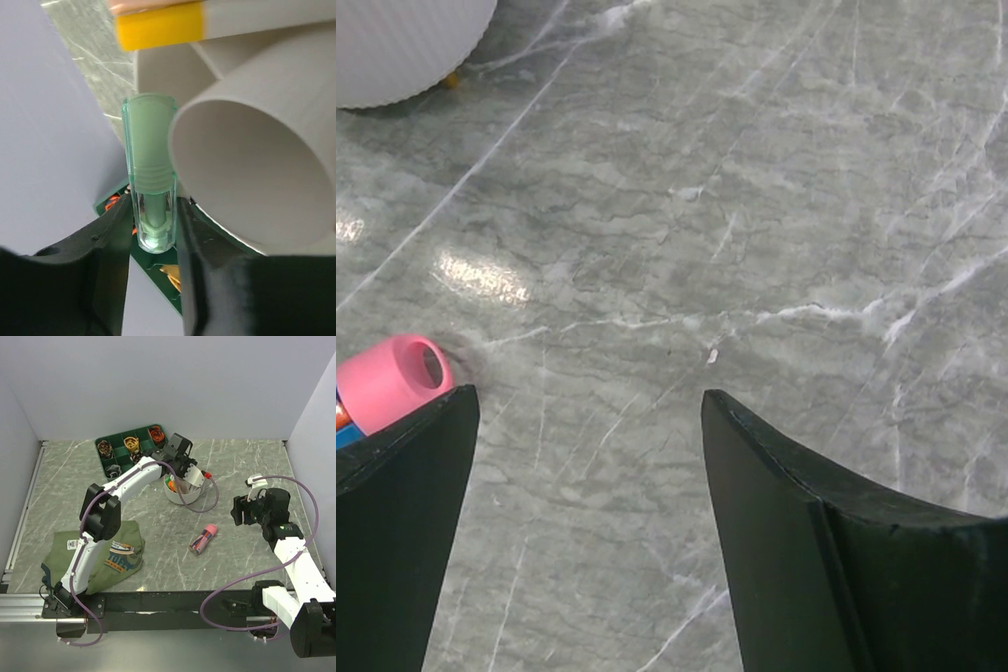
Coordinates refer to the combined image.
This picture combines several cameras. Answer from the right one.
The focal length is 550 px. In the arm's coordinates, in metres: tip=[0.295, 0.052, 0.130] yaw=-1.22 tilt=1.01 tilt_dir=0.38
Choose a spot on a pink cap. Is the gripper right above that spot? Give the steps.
Pink cap: at (392, 379)
Where the gripper would land: (609, 402)
Offset right in the image ≈ -0.089 m
Offset up in the image ≈ 0.009 m
Image right, in the arm's axes = (cos(yaw), sin(yaw)) = (cos(-1.22), sin(-1.22)) = (0.344, -0.939)
Image up, in the arm's axes = (-sin(yaw), cos(yaw)) = (0.939, 0.344)
Move = offset right × image right + offset up × image up = -0.089 × (0.344, -0.939) + 0.009 × (0.939, 0.344) = (-0.022, 0.087) m
New position = tip + move = (0.295, 0.052) + (-0.022, 0.087) = (0.273, 0.139) m
Length of the move = √((-0.022)² + 0.087²) = 0.090 m
Lined up (within 0.02 m)? 0.090 ≥ 0.02, so no
